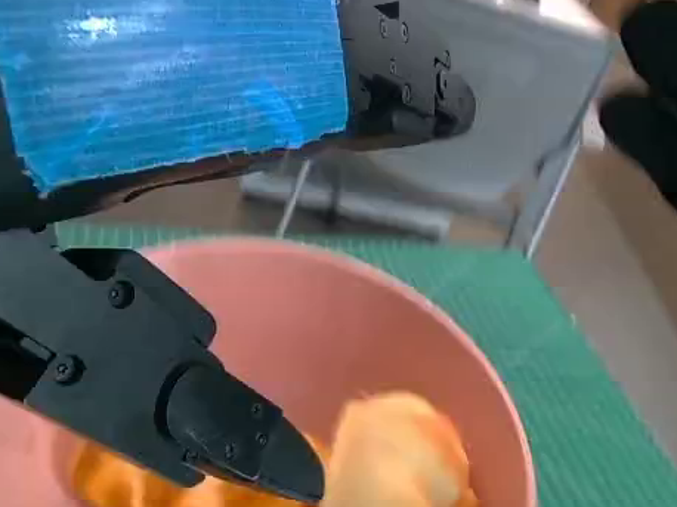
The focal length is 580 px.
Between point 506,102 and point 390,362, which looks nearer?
point 390,362

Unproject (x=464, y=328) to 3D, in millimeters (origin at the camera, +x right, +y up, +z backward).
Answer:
(93, -56, -427)

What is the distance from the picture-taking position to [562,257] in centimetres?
197.0

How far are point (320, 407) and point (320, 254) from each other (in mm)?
84

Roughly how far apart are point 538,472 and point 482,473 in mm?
119

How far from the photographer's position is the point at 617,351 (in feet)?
5.359

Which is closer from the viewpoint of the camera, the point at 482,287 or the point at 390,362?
the point at 390,362

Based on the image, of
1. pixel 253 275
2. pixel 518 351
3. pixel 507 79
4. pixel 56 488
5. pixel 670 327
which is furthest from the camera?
pixel 670 327

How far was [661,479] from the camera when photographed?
35.4cm

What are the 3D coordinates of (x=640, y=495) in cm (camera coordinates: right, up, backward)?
(18.0, -14.4, -34.0)

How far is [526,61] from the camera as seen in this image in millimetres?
1012

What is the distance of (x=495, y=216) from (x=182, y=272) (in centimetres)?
108.6

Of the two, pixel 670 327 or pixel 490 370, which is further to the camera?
pixel 670 327

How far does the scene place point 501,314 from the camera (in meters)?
0.452

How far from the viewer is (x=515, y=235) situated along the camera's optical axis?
133.6cm

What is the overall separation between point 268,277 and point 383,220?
137.9 centimetres

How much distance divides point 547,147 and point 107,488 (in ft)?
3.590

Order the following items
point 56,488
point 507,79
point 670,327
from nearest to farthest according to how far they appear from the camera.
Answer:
point 56,488
point 507,79
point 670,327

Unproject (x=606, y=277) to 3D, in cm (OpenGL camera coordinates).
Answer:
(90.9, -8.0, -193.6)

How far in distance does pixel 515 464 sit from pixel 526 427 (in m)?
0.142

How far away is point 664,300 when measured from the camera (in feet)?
6.220

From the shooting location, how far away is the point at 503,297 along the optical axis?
47.0 cm

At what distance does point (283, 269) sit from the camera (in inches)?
11.80
